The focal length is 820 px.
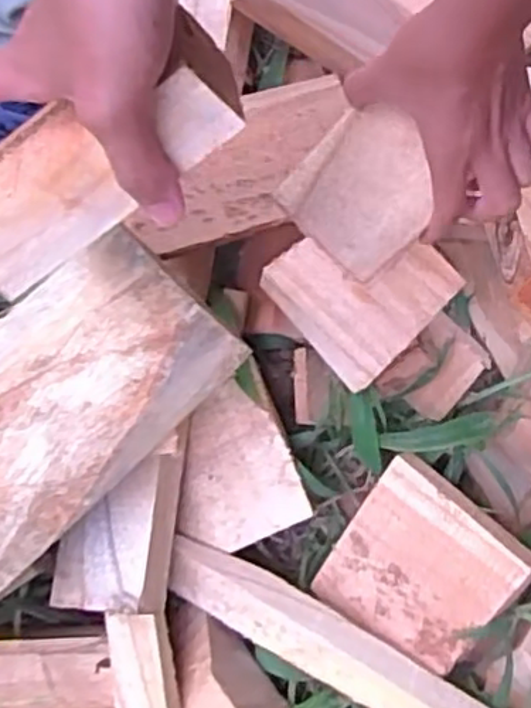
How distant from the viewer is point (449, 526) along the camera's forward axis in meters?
0.575

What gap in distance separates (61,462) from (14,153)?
0.619 feet

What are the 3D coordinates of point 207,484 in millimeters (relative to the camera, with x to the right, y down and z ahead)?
(-38, 87, 600)

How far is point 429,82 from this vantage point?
448 mm

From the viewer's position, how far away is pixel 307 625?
57.5 centimetres

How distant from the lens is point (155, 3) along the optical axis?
30.0 cm

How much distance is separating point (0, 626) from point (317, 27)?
52.2cm

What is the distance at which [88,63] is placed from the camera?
31.0 centimetres

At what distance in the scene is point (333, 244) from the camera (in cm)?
52.6

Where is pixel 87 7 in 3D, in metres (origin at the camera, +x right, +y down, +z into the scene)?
(-0.068, -0.133, 0.302)

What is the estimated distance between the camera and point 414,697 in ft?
1.842

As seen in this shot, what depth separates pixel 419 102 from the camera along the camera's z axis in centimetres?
45.8

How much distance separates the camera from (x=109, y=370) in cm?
49.5

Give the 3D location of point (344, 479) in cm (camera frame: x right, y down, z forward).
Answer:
(6.3, 9.1, 63.9)
